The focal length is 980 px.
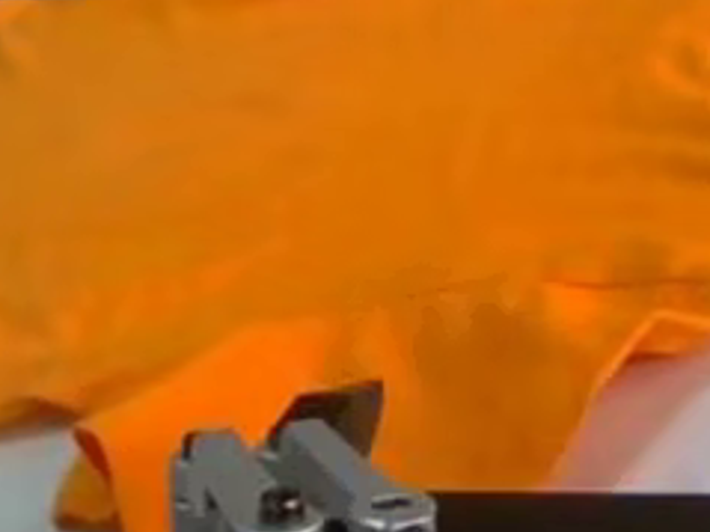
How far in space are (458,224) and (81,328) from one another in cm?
13.6

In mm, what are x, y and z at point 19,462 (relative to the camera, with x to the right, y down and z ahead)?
(-95, 56, 311)

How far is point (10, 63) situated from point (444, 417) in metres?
0.461

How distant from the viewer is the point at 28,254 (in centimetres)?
41.6

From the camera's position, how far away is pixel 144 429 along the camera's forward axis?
276 millimetres

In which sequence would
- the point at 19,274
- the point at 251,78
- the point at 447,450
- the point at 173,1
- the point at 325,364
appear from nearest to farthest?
the point at 447,450 < the point at 325,364 < the point at 19,274 < the point at 251,78 < the point at 173,1

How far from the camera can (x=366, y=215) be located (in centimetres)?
37.1

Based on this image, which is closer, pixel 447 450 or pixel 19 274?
pixel 447 450

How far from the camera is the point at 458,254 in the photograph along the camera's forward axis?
0.333m

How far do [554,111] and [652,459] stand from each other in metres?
0.195

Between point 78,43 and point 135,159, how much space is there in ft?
0.654

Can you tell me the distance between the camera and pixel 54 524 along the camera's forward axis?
0.934 feet

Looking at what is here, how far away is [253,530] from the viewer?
15.7 centimetres

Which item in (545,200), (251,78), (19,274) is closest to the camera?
(545,200)

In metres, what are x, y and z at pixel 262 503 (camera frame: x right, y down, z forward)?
(-0.014, 0.038, 0.165)

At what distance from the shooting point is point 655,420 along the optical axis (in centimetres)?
24.8

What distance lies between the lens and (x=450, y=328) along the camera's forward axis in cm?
28.7

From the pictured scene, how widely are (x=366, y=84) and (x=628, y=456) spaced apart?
0.273 m

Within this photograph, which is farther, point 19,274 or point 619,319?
point 19,274

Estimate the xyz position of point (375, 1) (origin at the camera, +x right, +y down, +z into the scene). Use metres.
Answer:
(0.013, -0.155, 0.567)

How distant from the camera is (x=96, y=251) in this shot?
1.326 ft

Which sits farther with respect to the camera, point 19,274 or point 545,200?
point 19,274
